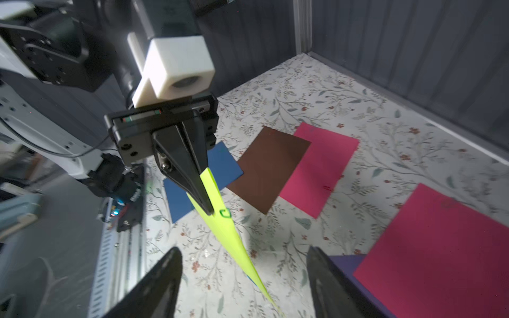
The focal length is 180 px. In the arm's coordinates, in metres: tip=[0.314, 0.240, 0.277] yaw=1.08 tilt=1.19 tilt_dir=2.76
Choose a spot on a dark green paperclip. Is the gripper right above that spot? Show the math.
Dark green paperclip: at (221, 211)
Going straight down, the gripper lands at: (289, 300)
Gap right in the image ≈ -0.028 m
Gap up in the image ≈ 0.037 m
Image right, in the arm's axes = (cos(yaw), sin(yaw)) = (cos(1.08), sin(1.08)) = (0.471, 0.882)
Image up, in the arm's axes = (-sin(yaw), cos(yaw)) = (-0.882, 0.471)
Move = gap right × image right + gap up × image up = -0.028 × (0.471, 0.882) + 0.037 × (-0.882, 0.471) = (-0.046, -0.007) m
Goal = tip + move = (0.314, 0.240) + (-0.046, -0.007) = (0.268, 0.233) m
Distance to move = √((-0.046)² + (-0.007)²) = 0.047 m
Lined up (within 0.02 m)? 0.047 ≥ 0.02, so no
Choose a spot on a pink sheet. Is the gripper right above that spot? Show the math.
Pink sheet: at (433, 268)
Going straight down, the gripper lands at: (289, 300)
Gap right in the image ≈ 0.214 m
Gap up in the image ≈ 0.033 m
Image right, in the arm's axes = (cos(yaw), sin(yaw)) = (cos(1.08), sin(1.08)) = (0.471, 0.882)
Image up, in the arm's axes = (-sin(yaw), cos(yaw)) = (-0.882, 0.471)
Move = gap right × image right + gap up × image up = 0.214 × (0.471, 0.882) + 0.033 × (-0.882, 0.471) = (0.072, 0.204) m
Goal = tip + move = (0.314, 0.240) + (0.072, 0.204) = (0.386, 0.444) m
Distance to move = √(0.072² + 0.204²) = 0.216 m
Lined up (within 0.02 m)? 0.216 ≥ 0.02, so no
